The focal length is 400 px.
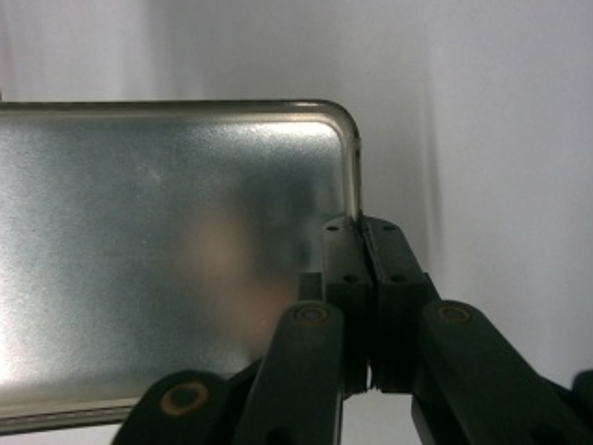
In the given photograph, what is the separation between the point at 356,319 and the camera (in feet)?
0.253

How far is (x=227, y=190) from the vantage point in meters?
0.116

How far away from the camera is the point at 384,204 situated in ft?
0.470

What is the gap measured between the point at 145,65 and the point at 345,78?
93mm

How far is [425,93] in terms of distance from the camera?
133mm

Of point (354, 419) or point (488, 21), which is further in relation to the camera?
point (354, 419)

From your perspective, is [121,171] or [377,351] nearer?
[377,351]

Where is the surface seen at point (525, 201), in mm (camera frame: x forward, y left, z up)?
(124, -74, 7)

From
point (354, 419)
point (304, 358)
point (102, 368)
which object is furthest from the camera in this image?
point (354, 419)

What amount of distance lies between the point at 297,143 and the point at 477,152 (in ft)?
0.203

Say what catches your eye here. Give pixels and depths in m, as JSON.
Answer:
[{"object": "case", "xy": [117, 258], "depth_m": 0.124}]

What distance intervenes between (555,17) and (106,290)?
0.161 m

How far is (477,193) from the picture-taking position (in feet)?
0.426

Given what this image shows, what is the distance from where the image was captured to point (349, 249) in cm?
9.0

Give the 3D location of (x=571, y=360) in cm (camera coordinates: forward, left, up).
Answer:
(12.3, -8.8, -4.4)

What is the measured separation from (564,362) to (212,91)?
162 millimetres

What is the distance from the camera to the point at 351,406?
0.512ft

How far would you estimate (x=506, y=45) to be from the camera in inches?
4.80
